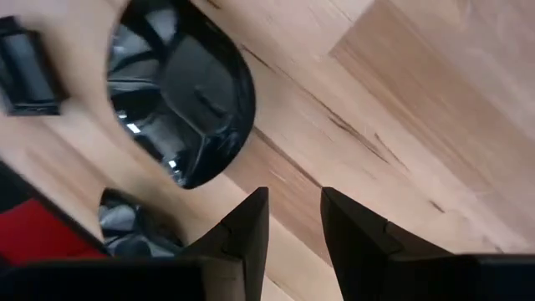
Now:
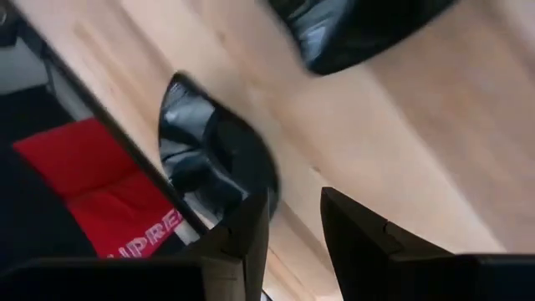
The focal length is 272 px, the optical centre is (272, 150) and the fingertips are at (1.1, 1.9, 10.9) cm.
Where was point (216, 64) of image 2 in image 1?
[137, 173]
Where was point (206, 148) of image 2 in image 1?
[139, 231]
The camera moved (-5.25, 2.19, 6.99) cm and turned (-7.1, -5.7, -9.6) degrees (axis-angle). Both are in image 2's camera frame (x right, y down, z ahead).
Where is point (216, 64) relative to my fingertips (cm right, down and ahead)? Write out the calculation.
Match in image 1: (137, 173)
Lens distortion: small
Without the rotation = (137, 173) rotated by (7.1, 5.7, 9.6) degrees = (170, 119)
Shift in y = 119 - 64 = 55 px
Pixels from centre = 119 - 150 = -31 px
Depth = (focal length * move down - pixels from centre * move ahead) / shift = (272 * 2.19 - (-31) * 6.99) / 55 = (595.68 - (-216.69)) / 55 = 812.37 / 55 = 14.8 cm
Right of the camera = (x - centre x) * depth / focal length = (216 - 272) * 14.8 / 272 = -3.0 cm
Down from the camera = (y - centre y) * depth / focal length = (64 - 150) * 14.8 / 272 = -4.7 cm
From the fingertips = (right, down, depth) - fingertips = (-3.0, -4.7, 14.8) - (1.1, 1.9, 10.9) = (-4.1, -6.6, 3.9) cm
Between the fingers? no
